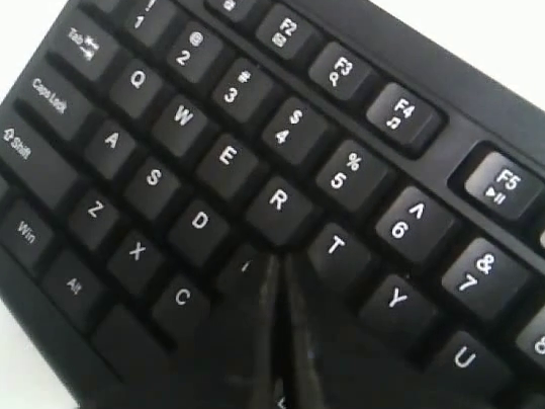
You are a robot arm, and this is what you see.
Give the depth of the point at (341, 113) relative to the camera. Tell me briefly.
Roughly 0.131m from the viewpoint.
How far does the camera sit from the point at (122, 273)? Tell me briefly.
Roughly 0.147m.
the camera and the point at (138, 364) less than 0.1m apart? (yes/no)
No.
